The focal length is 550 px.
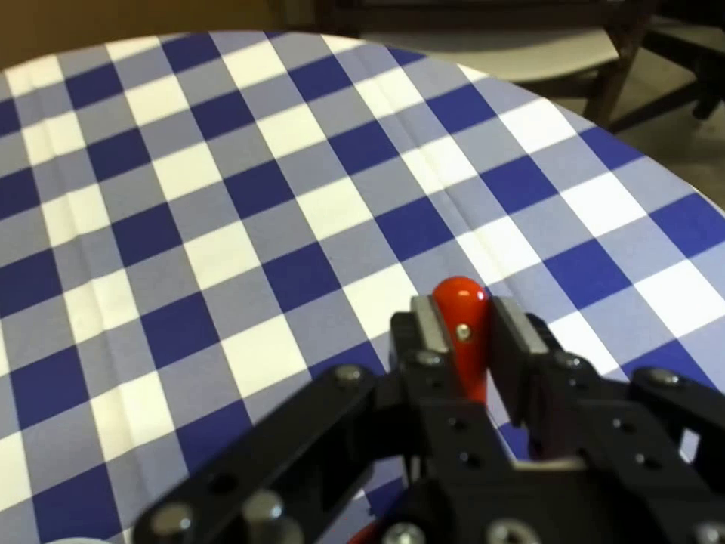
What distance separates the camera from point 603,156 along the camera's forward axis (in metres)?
0.425

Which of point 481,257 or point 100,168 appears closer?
point 481,257

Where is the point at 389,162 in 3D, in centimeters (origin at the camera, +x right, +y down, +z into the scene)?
(2.1, -8.5, 43.0)

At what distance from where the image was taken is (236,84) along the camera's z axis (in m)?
0.476

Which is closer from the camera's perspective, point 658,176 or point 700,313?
point 700,313

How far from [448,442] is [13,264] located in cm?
40.9

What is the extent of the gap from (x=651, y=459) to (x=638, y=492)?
0.010 metres

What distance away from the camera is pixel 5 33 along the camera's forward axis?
97.9cm

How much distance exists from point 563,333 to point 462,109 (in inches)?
7.95

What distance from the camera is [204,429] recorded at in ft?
1.110

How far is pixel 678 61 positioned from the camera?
1.303 m

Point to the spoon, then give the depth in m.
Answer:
[461, 302], 0.162 m

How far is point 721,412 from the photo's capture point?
0.363 feet

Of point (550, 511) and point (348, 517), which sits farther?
point (348, 517)

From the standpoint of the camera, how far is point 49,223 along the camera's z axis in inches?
16.40

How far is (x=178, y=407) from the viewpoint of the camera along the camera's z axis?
0.346 metres

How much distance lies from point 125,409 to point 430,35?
79.8 cm

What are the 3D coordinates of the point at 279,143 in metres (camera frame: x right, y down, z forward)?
(-0.066, -0.103, 0.443)

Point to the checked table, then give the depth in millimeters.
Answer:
[179,227], 410 millimeters
